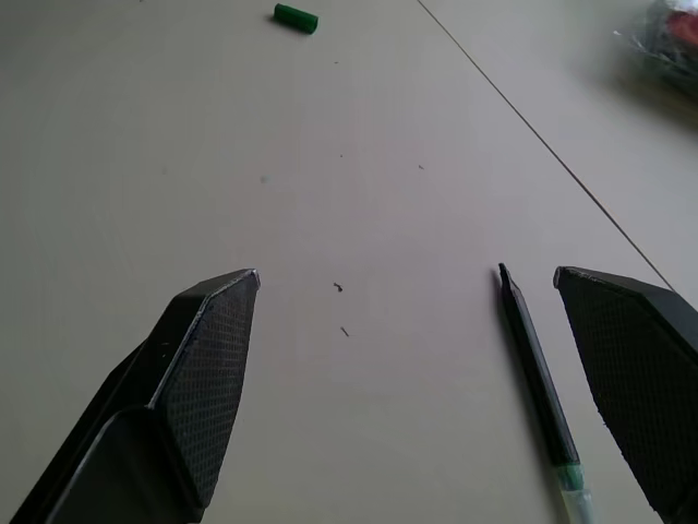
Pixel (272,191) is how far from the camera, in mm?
238 mm
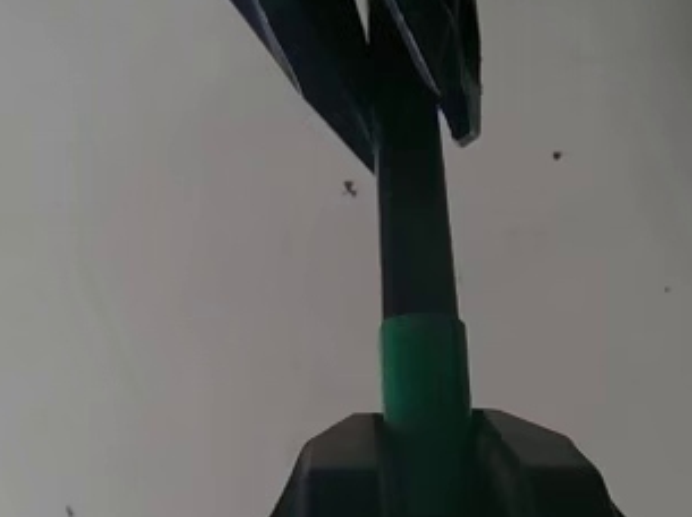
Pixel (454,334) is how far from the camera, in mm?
98 mm
